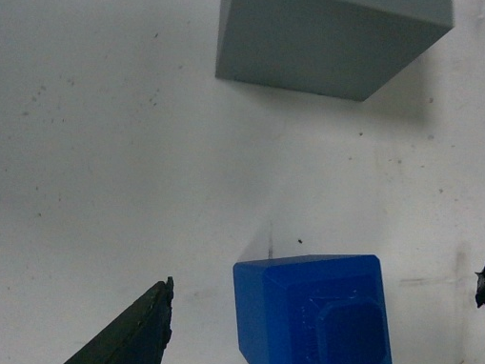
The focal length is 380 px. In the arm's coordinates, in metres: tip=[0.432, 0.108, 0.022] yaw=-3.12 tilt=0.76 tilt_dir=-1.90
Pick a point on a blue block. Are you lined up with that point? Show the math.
Blue block: pixel (313, 327)
Where the gripper would land, going straight down: (277, 279)
Gap right in the picture ≈ 0.010 m
Gap up in the picture ≈ -0.014 m
Picture right, in the arm's axes = (cos(yaw), sin(yaw)) = (cos(-3.12), sin(-3.12)) = (-1.000, -0.022)
Picture up, in the arm's axes = (-sin(yaw), cos(yaw)) = (0.022, -1.000)
Move = gap right × picture right + gap up × picture up = 0.010 × (-1.000, -0.022) + (-0.014) × (0.022, -1.000) = (-0.010, 0.014) m
Goal = tip + move = (0.432, 0.108) + (-0.010, 0.014) = (0.422, 0.122) m
Length of the move = √((-0.010)² + 0.014²) = 0.017 m
Lined up (within 0.02 m)? 0.017 < 0.02, so yes
